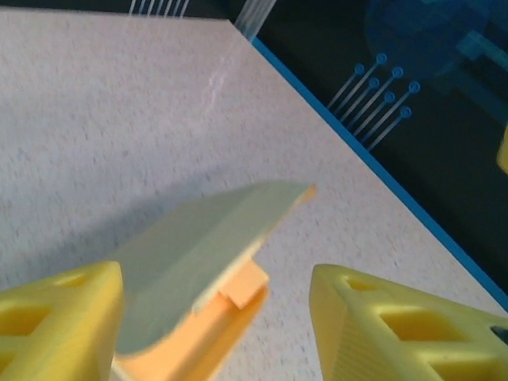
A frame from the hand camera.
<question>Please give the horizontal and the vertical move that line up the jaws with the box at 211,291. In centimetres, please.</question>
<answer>0.2 centimeters to the left / 8.4 centimeters down</answer>
